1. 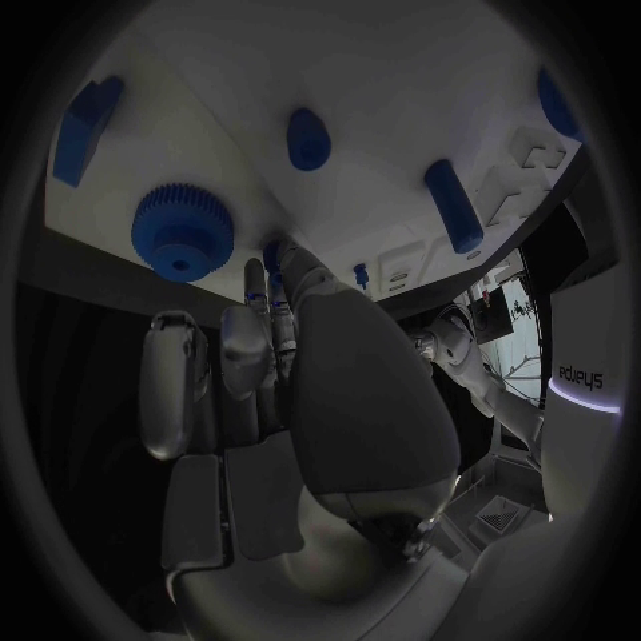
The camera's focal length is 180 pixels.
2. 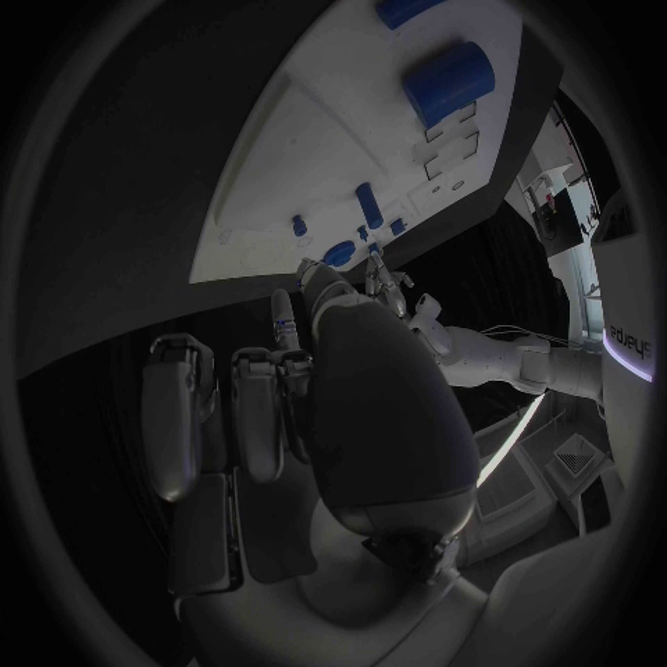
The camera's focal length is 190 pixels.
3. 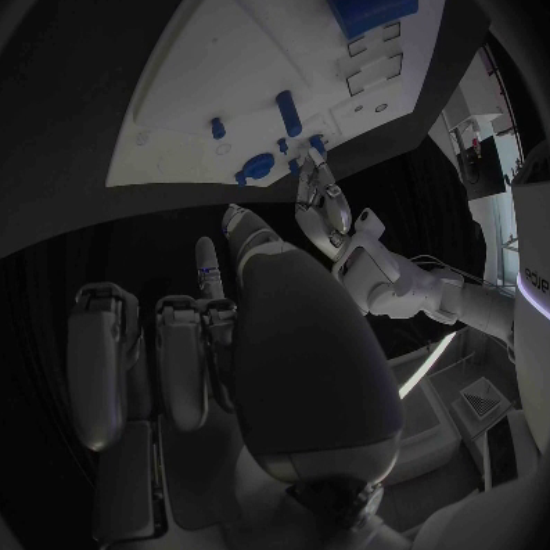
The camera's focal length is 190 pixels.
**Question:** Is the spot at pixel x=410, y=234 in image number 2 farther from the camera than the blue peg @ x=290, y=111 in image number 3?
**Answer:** yes

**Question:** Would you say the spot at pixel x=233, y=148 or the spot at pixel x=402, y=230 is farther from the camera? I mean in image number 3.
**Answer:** the spot at pixel x=402, y=230

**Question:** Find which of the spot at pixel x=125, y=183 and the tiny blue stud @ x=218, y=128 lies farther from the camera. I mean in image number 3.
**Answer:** the spot at pixel x=125, y=183

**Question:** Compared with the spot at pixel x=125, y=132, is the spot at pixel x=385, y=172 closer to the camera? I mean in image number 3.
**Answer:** no

